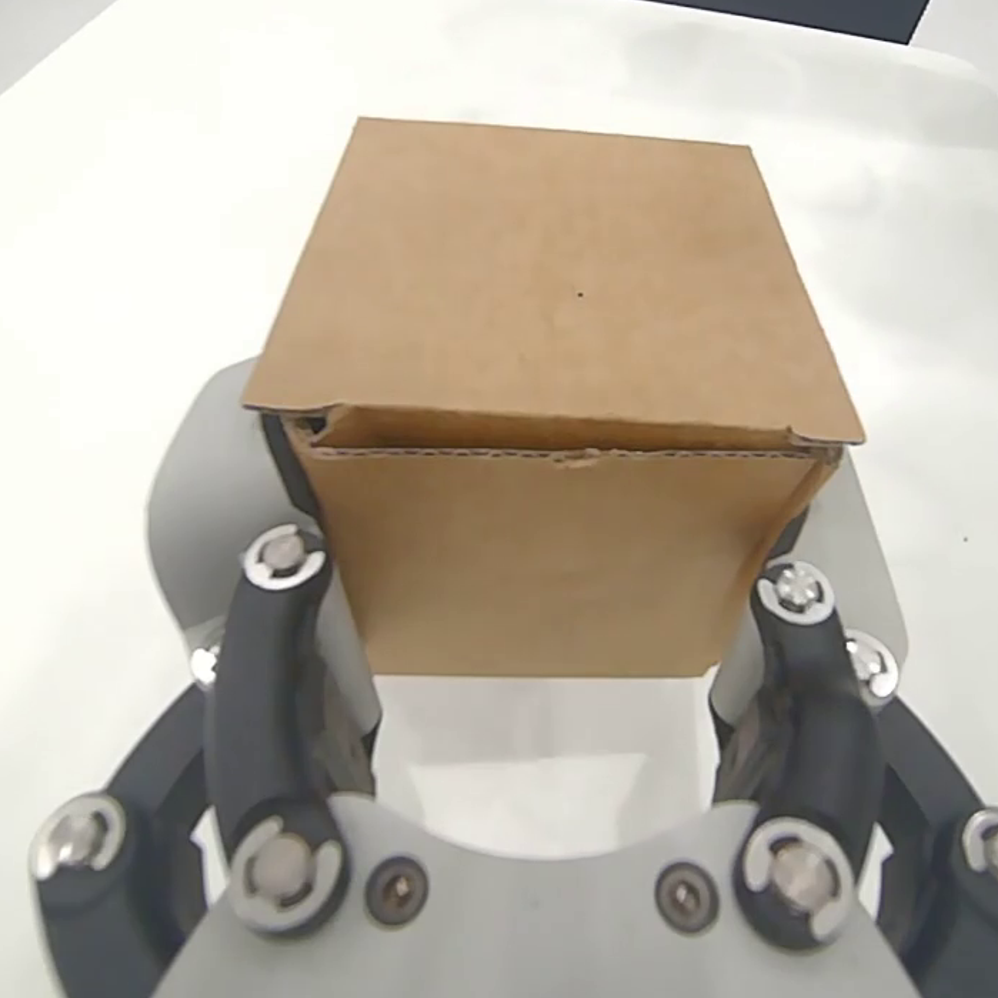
The carton less wide than 4cm?
no
Please tell me the depth of the carton as seen from the camera. Give it in centimetres. Digits only.
9.1
